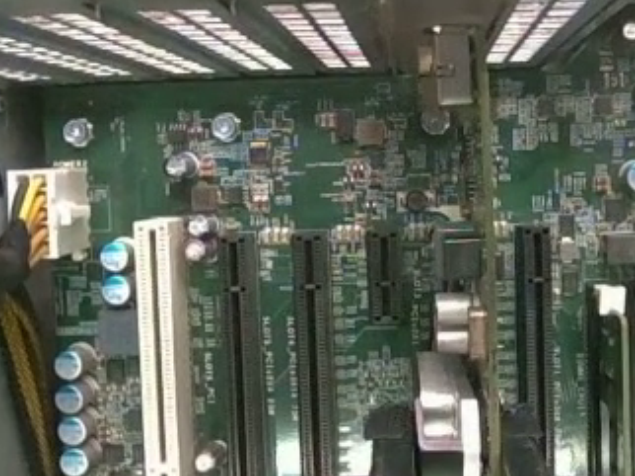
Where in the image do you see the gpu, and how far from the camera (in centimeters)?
[448, 431], 13.8 centimeters

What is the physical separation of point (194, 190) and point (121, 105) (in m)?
0.032

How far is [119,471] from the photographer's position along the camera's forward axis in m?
0.234

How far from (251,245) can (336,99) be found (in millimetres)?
47

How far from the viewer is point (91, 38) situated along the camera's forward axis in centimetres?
15.0

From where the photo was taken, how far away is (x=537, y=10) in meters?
0.129

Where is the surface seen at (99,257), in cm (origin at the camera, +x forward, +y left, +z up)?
(22.9, 6.0, -0.5)

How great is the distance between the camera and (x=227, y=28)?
141 millimetres

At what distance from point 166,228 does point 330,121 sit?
5.2 centimetres

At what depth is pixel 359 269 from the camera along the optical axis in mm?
219

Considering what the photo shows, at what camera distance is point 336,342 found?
8.73 inches

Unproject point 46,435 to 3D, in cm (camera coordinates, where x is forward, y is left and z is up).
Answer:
(22.8, 7.4, -5.4)

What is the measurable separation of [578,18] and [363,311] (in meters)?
0.110

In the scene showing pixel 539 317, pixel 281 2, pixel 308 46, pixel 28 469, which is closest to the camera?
pixel 281 2

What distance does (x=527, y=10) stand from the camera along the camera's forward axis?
129 millimetres

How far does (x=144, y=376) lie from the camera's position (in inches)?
8.54

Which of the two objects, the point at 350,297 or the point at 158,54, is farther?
the point at 350,297

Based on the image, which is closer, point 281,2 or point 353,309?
point 281,2
